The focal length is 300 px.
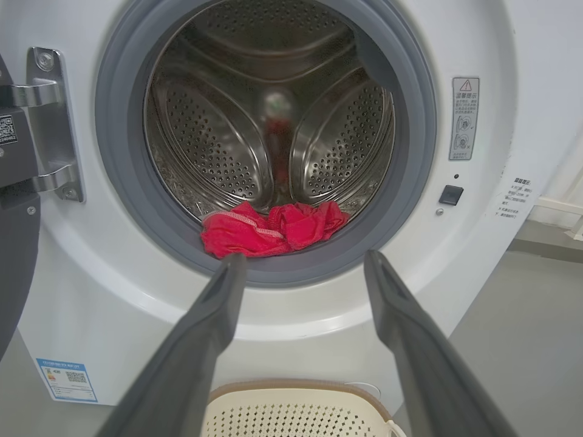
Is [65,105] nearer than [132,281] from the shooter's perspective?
Yes

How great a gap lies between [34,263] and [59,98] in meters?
0.15

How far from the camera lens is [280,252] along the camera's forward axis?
0.41 meters

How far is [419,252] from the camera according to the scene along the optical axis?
35.8 cm

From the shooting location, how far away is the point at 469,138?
0.936 feet

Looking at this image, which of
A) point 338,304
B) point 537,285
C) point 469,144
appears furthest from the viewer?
point 537,285

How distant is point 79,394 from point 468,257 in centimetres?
59.5

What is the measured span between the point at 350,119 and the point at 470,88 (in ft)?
0.99

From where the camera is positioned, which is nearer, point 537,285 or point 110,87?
point 110,87

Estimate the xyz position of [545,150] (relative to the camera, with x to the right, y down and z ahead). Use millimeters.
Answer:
(255, -68, 277)

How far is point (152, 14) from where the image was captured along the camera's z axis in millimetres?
226

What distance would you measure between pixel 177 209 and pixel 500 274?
1.11 m

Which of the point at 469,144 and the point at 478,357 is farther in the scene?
the point at 478,357

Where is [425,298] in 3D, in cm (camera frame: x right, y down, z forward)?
(17.3, 10.4, 37.5)

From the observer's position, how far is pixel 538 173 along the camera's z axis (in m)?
0.29

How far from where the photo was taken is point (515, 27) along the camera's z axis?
221mm

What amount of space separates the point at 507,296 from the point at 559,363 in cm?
24.4

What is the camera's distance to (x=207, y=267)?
0.36m

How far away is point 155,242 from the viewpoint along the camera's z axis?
335mm

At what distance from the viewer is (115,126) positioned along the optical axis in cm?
26.9

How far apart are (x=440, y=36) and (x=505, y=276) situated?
1.08m

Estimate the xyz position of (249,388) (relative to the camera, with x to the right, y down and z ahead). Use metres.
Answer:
(-0.060, 0.244, 0.426)

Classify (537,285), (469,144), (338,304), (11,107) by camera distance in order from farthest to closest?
1. (537,285)
2. (338,304)
3. (469,144)
4. (11,107)
